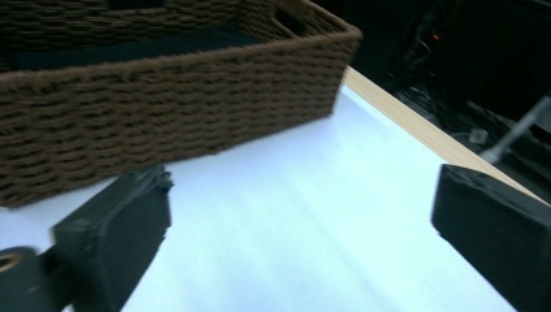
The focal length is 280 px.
With point (503, 232) set to zero depth, point (510, 27) sits at 115.0 cm.
Measured from the camera, point (352, 43) is 33.4 cm away.
Of point (221, 108) and point (268, 151), the one farther from the camera is point (268, 151).
When point (385, 295) and point (104, 59) are compared by camera distance, the farther is point (104, 59).
